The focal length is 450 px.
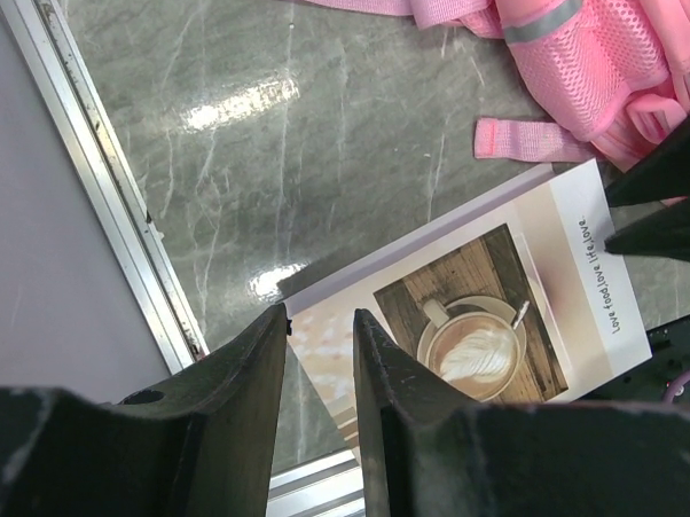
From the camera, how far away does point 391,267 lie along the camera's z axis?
0.899 ft

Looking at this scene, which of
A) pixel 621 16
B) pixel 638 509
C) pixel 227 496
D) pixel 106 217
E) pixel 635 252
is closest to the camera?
pixel 638 509

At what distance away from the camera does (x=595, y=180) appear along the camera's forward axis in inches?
11.15

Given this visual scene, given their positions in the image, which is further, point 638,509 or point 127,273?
point 127,273

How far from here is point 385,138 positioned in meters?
0.30

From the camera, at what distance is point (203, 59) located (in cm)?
27.4

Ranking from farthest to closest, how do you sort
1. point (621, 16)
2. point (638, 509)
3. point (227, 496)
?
1. point (621, 16)
2. point (227, 496)
3. point (638, 509)

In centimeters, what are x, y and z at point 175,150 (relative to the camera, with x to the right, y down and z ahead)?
(-10.7, -6.8, 28.2)

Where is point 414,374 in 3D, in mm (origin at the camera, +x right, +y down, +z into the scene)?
(14, 23, 91)

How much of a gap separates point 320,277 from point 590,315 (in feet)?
0.61

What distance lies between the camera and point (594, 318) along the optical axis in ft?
1.00

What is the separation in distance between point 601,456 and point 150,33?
0.31m

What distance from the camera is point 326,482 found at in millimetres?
350

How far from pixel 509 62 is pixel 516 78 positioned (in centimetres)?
1.2

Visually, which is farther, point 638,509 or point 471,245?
point 471,245

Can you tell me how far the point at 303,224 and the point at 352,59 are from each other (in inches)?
4.36

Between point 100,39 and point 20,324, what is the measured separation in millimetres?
171

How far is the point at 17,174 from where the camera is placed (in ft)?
0.79

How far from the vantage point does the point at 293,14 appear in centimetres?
27.6

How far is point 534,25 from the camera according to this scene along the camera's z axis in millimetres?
239

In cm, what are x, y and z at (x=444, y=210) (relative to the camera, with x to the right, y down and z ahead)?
(7.0, -3.4, 31.9)

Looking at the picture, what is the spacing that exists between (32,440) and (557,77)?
291 millimetres
